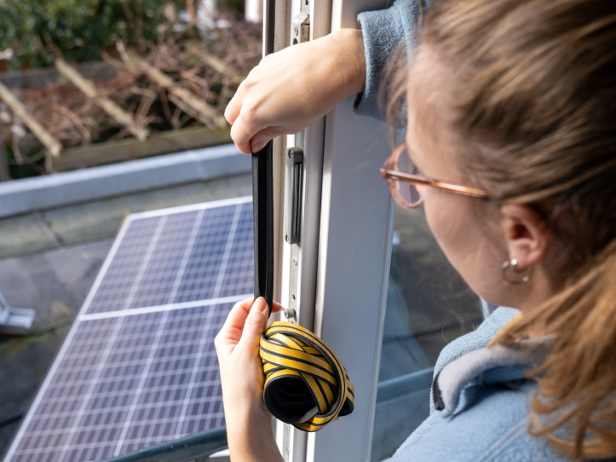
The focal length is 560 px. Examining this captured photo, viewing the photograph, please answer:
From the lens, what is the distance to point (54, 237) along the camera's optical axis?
3092mm

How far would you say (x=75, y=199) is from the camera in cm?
314

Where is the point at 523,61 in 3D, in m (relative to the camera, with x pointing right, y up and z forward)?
(0.13, 0.10, 0.36)

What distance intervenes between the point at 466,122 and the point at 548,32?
0.07 meters

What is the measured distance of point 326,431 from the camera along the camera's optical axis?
84 cm

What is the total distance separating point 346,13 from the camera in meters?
0.56

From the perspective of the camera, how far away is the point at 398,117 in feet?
1.92

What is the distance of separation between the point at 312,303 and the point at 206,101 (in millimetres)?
4107

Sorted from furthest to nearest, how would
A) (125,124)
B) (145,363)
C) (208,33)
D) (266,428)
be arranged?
(208,33) > (125,124) > (145,363) > (266,428)

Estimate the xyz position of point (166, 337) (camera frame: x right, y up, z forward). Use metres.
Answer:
(-0.42, -0.32, 1.65)

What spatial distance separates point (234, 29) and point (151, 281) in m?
3.78

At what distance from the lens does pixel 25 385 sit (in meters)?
2.08

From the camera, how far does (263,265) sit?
2.26 ft

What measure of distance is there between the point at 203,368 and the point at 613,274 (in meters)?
1.30

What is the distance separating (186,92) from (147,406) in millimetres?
3241

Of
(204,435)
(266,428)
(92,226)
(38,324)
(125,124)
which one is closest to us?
(266,428)

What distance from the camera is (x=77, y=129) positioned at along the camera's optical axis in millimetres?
4036

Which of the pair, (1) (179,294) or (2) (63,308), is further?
(2) (63,308)

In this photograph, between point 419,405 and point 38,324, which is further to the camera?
point 38,324

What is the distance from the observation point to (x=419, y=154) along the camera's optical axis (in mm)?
459

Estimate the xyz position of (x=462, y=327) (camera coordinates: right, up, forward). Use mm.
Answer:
(255, -161, 965)

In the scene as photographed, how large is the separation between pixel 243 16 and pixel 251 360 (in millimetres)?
6538

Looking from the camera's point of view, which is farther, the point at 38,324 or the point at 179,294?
the point at 38,324
